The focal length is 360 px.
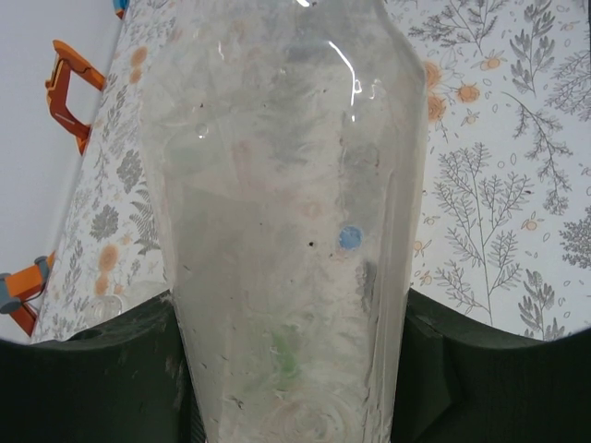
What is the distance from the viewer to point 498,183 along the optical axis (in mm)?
332

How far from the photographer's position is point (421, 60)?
39.7 cm

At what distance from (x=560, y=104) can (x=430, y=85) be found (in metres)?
0.120

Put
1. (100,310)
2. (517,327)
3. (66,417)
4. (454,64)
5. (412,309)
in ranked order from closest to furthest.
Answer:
(66,417) → (412,309) → (517,327) → (454,64) → (100,310)

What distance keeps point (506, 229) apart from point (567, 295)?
69 mm

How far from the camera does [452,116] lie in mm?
366

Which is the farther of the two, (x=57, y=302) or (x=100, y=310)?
(x=57, y=302)

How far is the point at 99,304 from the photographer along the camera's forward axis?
509mm

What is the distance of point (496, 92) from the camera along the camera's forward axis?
353 millimetres

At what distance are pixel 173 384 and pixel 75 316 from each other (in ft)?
1.787

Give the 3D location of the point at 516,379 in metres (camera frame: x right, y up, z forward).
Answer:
(0.030, -0.021, 0.047)

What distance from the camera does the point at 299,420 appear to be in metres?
0.066

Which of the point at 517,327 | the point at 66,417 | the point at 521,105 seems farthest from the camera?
the point at 521,105

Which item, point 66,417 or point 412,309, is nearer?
point 66,417

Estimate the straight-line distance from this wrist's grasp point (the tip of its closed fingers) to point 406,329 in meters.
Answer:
0.069

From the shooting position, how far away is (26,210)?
0.592 meters

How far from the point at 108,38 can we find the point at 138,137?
11.39 inches

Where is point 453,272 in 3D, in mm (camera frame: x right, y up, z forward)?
(148, -46, 329)

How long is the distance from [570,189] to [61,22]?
2.593ft

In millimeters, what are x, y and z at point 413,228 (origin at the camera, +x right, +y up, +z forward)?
(119, -6, 355)

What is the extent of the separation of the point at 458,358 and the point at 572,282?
30.8cm

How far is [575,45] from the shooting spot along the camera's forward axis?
13.13 inches

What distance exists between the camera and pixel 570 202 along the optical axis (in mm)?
304

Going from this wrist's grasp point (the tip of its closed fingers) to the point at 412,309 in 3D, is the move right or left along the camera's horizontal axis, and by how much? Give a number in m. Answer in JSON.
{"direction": "right", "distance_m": 0.029}

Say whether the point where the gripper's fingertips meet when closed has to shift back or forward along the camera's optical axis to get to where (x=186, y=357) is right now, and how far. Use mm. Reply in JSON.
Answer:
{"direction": "back", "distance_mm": 53}

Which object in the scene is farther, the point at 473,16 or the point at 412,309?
the point at 473,16

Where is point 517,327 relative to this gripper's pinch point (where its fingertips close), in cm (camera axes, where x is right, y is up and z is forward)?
(18.6, -6.8, 14.8)
